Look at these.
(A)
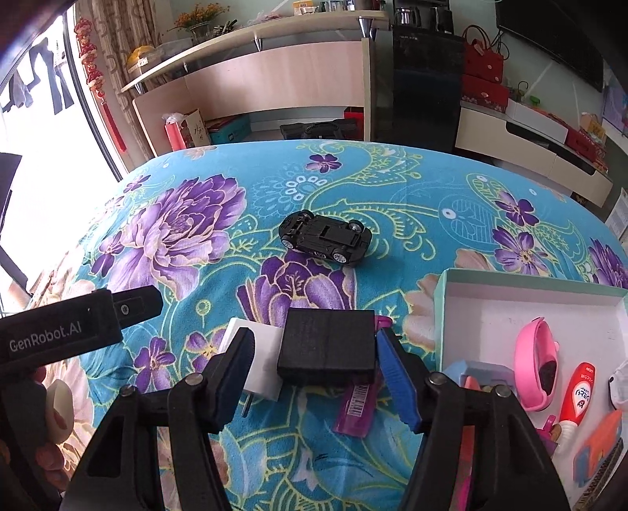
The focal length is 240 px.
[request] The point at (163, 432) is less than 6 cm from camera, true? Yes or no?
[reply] No.
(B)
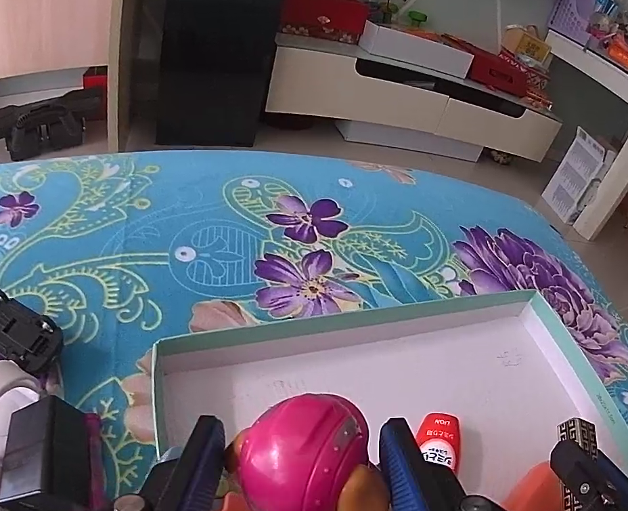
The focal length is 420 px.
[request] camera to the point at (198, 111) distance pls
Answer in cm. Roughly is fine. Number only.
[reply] 117
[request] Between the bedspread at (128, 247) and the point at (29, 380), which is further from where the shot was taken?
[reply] bedspread at (128, 247)
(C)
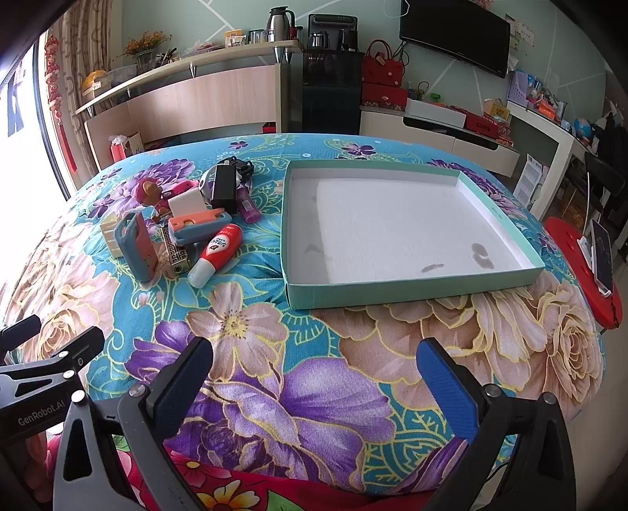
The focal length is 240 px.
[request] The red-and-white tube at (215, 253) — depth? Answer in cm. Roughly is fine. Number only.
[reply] 21
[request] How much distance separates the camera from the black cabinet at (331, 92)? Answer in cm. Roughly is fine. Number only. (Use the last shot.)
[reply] 104
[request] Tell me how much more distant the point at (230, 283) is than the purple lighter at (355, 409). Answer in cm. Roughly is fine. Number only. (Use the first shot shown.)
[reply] 7
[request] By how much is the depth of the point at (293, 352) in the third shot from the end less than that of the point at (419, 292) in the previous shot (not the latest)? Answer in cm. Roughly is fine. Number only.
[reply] 20
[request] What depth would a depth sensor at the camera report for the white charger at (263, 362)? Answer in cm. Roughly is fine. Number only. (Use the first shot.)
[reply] 13
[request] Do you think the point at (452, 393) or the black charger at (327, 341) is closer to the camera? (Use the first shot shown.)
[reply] point at (452, 393)
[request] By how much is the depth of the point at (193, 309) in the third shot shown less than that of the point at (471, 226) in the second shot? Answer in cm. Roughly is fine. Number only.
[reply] 21
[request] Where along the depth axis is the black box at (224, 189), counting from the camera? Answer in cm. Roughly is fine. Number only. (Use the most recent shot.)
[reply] 25
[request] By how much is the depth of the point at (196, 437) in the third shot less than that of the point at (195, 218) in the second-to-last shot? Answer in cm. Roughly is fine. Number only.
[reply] 19
